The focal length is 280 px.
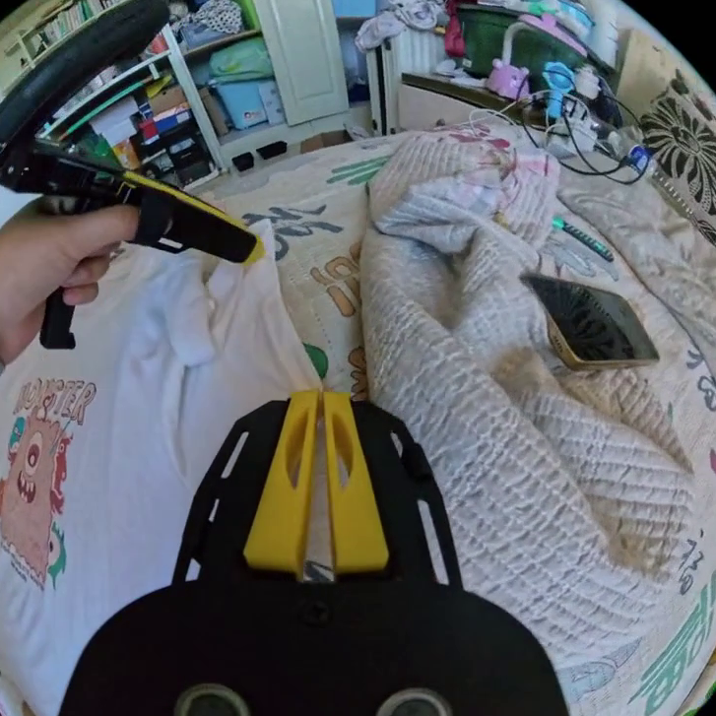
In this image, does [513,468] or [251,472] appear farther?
[513,468]

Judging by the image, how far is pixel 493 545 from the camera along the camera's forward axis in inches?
3.94

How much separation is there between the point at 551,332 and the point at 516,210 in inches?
6.46

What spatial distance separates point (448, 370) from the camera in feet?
0.422

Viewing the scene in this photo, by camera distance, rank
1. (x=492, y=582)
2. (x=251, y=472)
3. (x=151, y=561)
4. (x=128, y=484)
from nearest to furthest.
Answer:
(x=251, y=472) < (x=492, y=582) < (x=151, y=561) < (x=128, y=484)

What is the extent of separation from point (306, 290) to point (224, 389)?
10.3cm

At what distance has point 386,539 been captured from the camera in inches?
2.33

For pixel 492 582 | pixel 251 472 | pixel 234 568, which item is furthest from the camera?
pixel 492 582

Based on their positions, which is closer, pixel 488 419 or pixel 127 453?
pixel 488 419

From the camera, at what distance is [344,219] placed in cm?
28.0

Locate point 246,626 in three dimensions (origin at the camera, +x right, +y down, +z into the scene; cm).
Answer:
(-1.9, 4.9, 3.2)

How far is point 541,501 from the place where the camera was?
9.5 cm

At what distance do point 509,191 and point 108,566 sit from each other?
1.612 feet

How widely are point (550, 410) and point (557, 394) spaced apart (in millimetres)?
10

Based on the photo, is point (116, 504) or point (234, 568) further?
point (116, 504)

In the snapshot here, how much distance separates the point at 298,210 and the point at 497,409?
294 mm

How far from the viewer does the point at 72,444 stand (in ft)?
0.522

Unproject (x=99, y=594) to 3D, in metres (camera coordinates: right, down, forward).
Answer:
(-0.193, 0.176, 0.097)

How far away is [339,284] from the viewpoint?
22.1cm

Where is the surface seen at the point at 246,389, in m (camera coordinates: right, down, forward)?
(-0.075, 0.020, 0.177)

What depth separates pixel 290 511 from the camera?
0.063 metres

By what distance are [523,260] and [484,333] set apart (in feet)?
0.308

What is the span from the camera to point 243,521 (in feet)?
0.189
